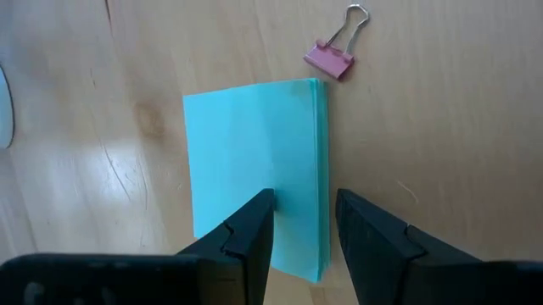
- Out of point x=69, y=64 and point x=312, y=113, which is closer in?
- point x=312, y=113
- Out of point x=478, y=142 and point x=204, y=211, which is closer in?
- point x=478, y=142
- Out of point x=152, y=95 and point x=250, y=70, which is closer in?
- point x=250, y=70
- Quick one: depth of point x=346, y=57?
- 10 cm
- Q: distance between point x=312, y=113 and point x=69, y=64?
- 20 cm
